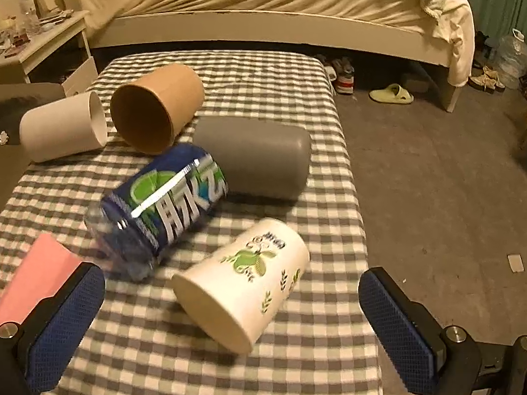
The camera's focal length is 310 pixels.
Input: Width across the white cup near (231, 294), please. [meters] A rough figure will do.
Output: It's about 0.05 m across.
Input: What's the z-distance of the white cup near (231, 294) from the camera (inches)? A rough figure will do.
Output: Approximately 6 in.
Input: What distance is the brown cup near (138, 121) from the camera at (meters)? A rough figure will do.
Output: The camera is 0.35 m from the brown cup near (138, 121).
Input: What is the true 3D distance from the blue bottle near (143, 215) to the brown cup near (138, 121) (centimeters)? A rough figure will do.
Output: Roughly 18 cm in a straight line.
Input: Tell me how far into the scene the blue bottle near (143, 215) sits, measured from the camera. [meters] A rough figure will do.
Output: Depth: 0.21 m.
